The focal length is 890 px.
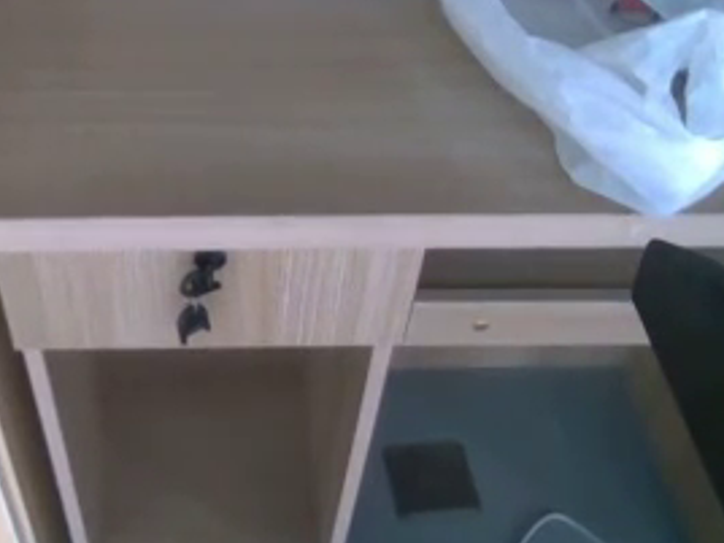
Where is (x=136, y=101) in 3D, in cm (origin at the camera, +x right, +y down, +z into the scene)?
(-16.0, -11.9, 60.9)

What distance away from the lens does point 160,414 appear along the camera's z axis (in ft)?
3.502

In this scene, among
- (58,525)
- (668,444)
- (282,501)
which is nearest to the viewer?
(58,525)

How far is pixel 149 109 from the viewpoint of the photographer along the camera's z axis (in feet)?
1.991

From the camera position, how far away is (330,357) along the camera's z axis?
0.907 m

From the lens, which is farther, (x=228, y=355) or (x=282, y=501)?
(x=228, y=355)

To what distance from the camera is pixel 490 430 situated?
1.258m

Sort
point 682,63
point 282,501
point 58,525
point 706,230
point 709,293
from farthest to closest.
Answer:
point 282,501 > point 58,525 > point 706,230 > point 682,63 > point 709,293

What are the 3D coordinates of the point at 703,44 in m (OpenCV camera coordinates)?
(0.189, -0.128, 0.551)

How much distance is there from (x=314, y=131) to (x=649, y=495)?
2.752 feet

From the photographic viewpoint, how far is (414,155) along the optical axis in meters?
0.613

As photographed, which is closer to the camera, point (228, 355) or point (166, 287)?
point (166, 287)

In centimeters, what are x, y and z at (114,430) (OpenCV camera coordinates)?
(-30.3, 19.6, 103.8)

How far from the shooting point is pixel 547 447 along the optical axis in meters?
1.257

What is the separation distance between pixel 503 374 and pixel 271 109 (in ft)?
2.589

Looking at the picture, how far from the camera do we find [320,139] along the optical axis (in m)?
0.610

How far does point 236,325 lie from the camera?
0.634 m

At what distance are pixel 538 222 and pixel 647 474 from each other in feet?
2.552

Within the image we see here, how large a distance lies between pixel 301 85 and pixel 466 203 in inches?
6.10

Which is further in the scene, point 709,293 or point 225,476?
point 225,476

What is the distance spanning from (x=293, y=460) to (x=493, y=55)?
1.936ft

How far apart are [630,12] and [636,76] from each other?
5.67 inches

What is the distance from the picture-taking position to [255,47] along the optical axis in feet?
2.203
